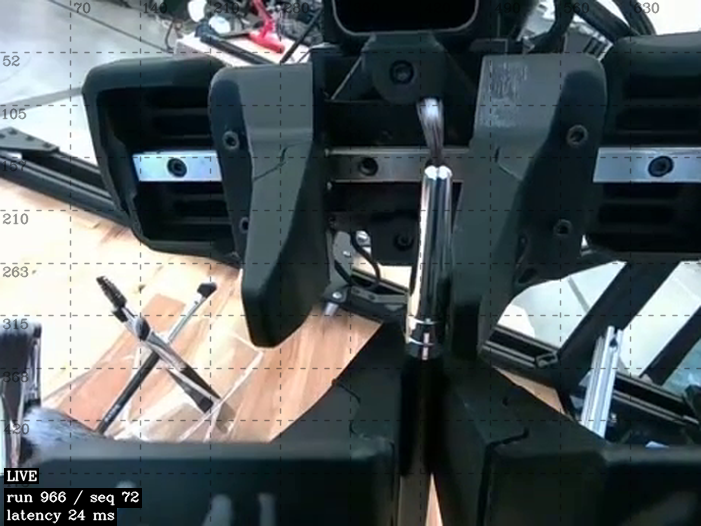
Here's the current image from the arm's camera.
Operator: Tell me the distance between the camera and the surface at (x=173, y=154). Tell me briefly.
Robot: About 0.149 m from the camera.
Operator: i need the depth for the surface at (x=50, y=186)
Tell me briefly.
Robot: Roughly 0.538 m from the viewpoint.
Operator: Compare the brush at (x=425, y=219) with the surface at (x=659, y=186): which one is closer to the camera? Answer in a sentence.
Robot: The brush at (x=425, y=219) is closer to the camera.
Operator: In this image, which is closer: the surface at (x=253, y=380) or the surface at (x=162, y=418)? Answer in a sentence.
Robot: It looks like the surface at (x=162, y=418) is nearer.
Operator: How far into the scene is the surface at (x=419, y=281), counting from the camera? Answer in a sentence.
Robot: It's 0.087 m away.
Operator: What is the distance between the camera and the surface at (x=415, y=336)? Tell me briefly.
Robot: Somewhere near 0.086 m.
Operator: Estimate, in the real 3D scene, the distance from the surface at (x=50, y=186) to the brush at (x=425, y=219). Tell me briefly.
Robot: Around 0.574 m, point to point.
